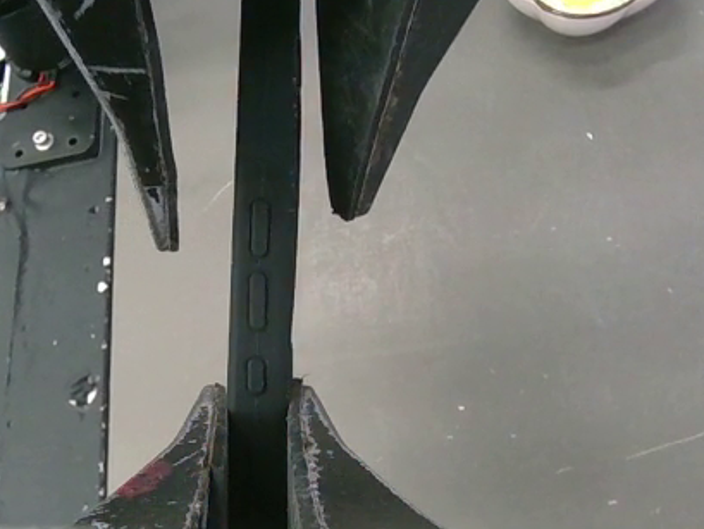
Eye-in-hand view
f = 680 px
1. Does the phone @ (262, 236) appear closer to the camera than the spot at pixel (582, 200) in this picture?
yep
2. If I'm looking through this camera, how far away is the spot at pixel (376, 121)? Use cm. Round it. Leave out the unit.
13
3. quick check: the spot at pixel (250, 333) or the spot at pixel (675, 173) closer to cam?
spot at pixel (250, 333)
4. More than 60 cm between the camera and the spot at pixel (677, 145)?
nope
